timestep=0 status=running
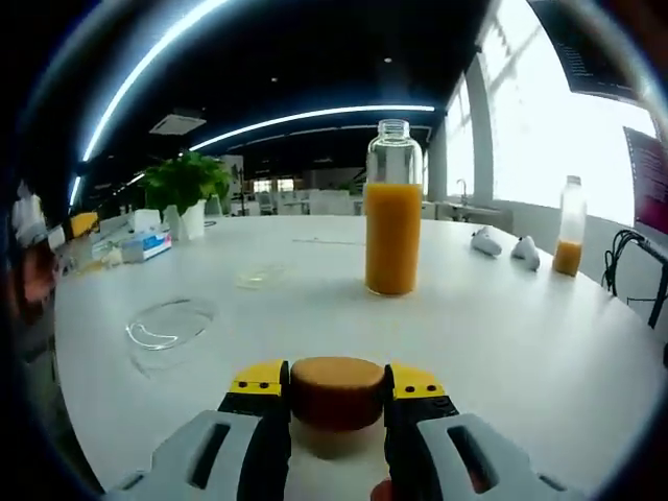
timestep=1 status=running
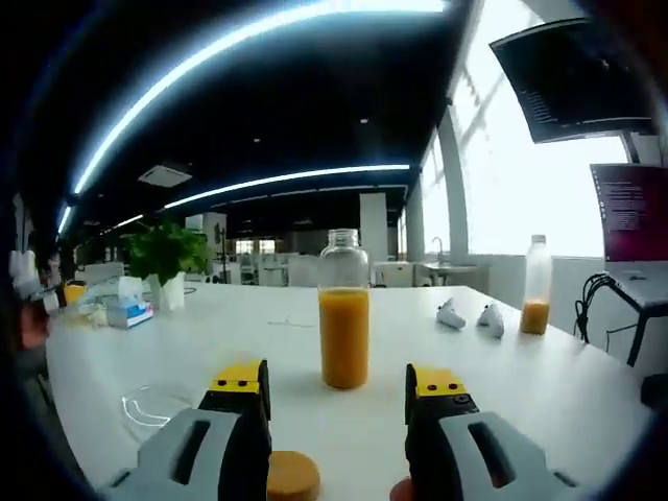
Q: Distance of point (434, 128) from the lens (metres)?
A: 2.62 m
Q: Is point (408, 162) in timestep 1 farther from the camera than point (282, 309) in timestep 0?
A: yes
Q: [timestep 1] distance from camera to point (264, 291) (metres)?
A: 1.05 m
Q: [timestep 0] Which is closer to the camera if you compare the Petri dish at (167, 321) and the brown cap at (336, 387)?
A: the brown cap
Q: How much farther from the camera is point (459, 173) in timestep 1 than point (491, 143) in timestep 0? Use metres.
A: 0.38 m
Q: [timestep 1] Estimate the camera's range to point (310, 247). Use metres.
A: 5.19 m
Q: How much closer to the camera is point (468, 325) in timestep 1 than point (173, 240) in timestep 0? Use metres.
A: 0.15 m
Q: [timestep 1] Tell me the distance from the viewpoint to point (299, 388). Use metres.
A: 0.26 m
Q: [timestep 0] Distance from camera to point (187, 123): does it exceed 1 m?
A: yes
